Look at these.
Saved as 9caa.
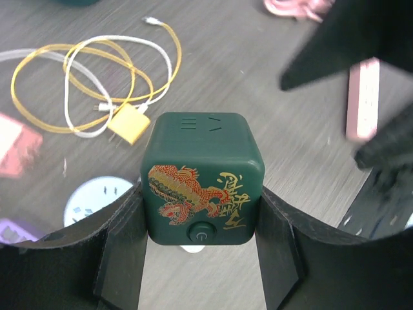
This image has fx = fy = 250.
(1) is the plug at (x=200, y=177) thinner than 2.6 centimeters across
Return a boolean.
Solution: False
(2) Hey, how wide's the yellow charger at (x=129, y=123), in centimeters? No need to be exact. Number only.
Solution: 4
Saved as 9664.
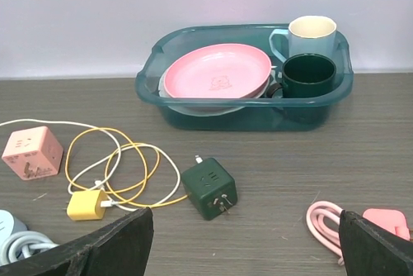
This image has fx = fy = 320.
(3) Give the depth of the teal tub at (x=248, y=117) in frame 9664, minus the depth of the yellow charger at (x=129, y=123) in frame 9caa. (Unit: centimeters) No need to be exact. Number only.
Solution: 20
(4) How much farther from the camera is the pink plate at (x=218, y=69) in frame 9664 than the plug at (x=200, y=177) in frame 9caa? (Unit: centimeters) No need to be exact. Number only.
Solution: 51
